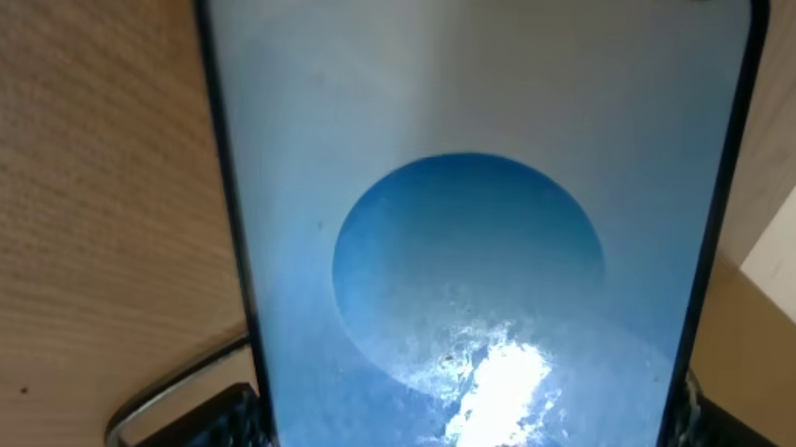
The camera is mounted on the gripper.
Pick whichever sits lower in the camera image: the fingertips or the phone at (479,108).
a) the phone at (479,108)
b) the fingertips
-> b) the fingertips
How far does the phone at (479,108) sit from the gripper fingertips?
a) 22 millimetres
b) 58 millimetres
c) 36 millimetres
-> b) 58 millimetres
